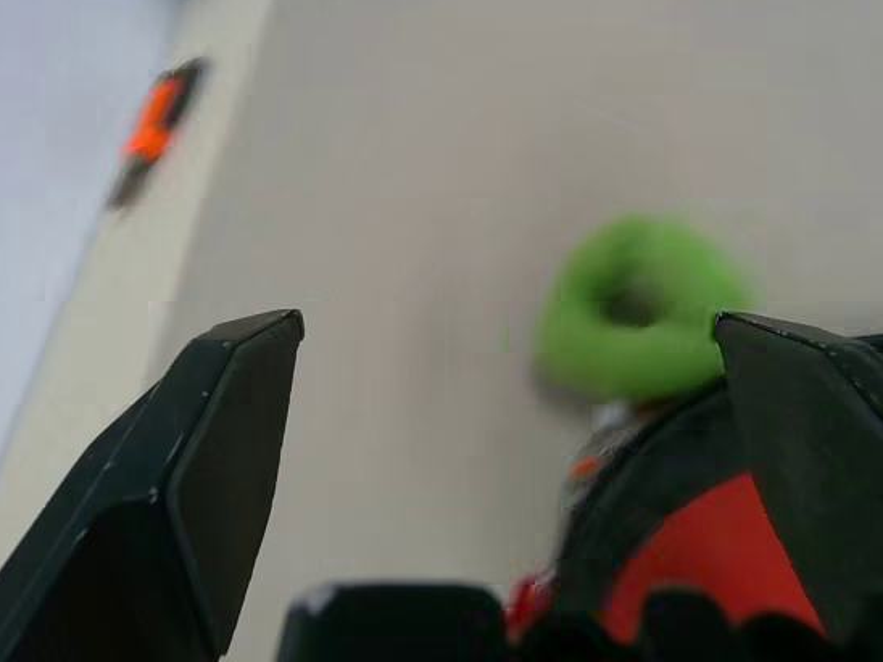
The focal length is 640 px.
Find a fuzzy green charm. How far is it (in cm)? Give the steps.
Location: (653, 266)
Endpoints: (608, 399), (680, 223)
Size in pixels = sqrt((680 - 608)^2 + (399 - 223)^2) = 190 px
Physical size: about 5.1 cm
Depth = focal length * physical size / size in pixels = 640 * 5.1 / 190 = 17.2 cm
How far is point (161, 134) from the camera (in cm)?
52.5
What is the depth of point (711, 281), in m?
0.159
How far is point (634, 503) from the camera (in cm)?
15.8
